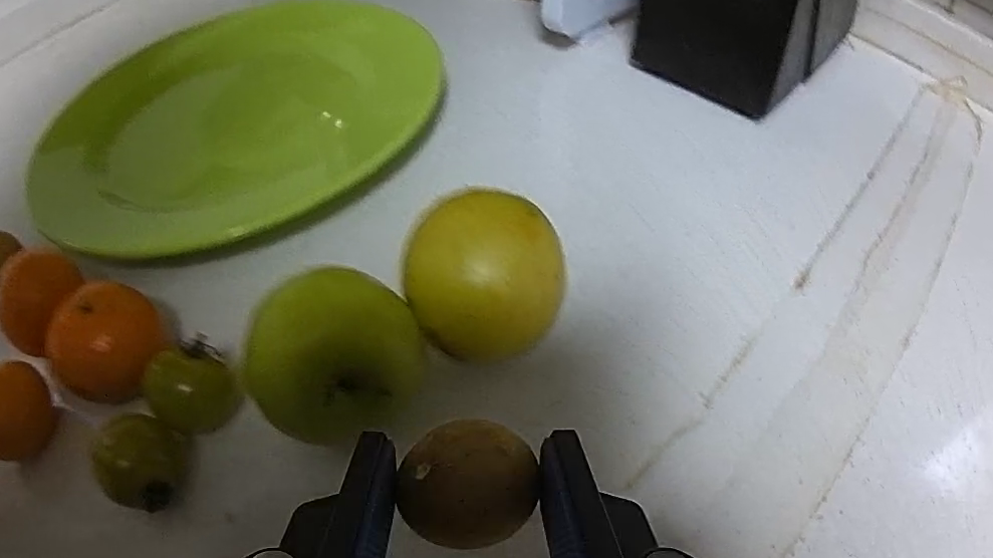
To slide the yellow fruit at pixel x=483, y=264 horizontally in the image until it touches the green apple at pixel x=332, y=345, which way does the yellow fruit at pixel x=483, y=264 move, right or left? left
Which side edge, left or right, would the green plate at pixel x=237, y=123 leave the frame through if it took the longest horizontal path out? right
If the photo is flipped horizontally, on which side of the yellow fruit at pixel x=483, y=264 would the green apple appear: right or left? right
